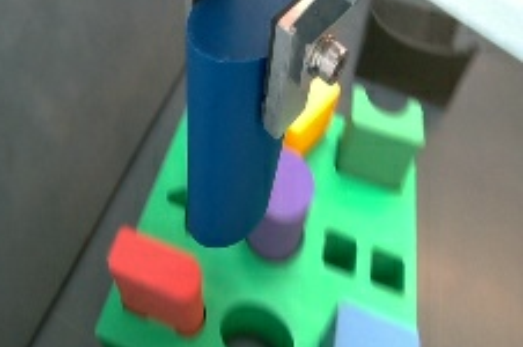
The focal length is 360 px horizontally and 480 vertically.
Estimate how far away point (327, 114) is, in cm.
33.4
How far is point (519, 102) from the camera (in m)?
0.463
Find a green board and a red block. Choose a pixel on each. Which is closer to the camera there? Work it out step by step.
Green board: at (359, 241), depth ≈ 30.9 cm
Red block: at (163, 283), depth ≈ 23.6 cm
Depths: 23.6 < 30.9
Closer to the camera: red block
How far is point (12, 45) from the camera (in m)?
0.331
